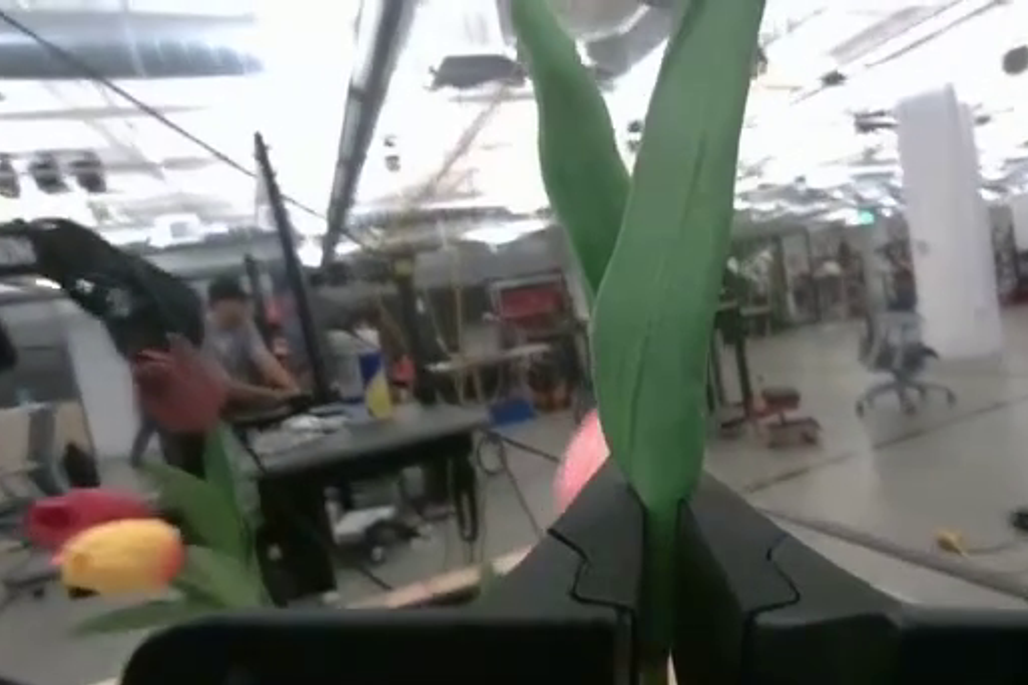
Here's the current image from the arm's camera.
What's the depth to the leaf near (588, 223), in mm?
102 millimetres or so.
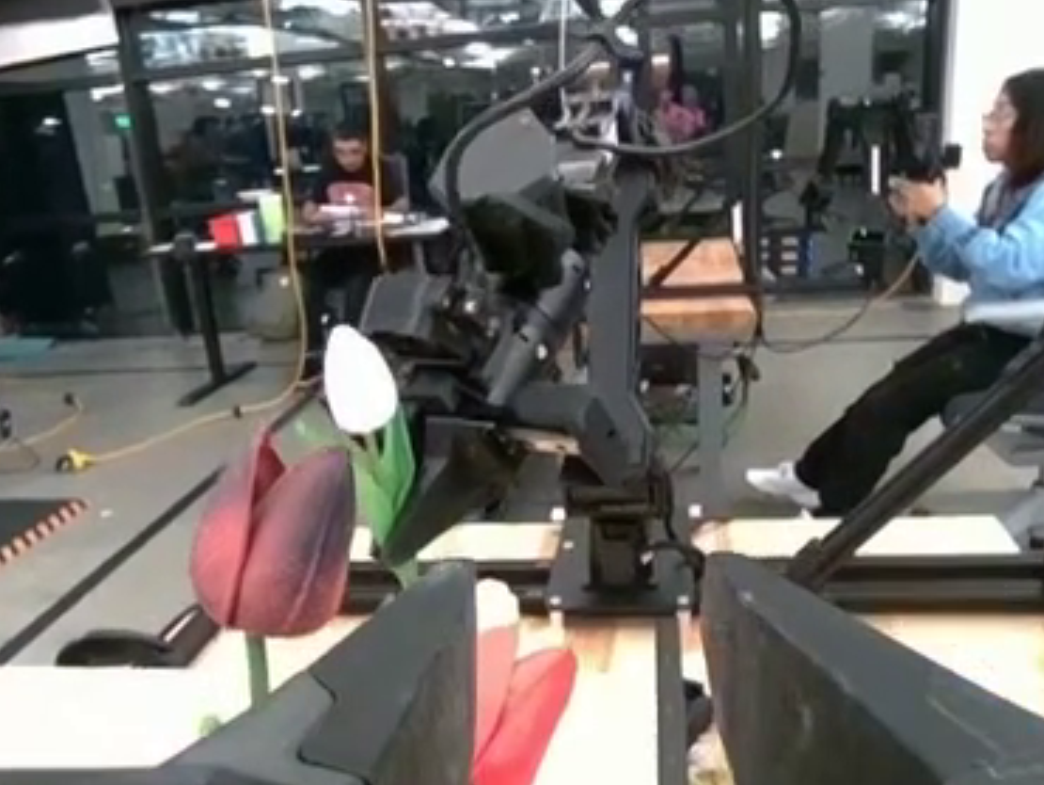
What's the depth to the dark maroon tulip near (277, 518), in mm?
200 millimetres or so.
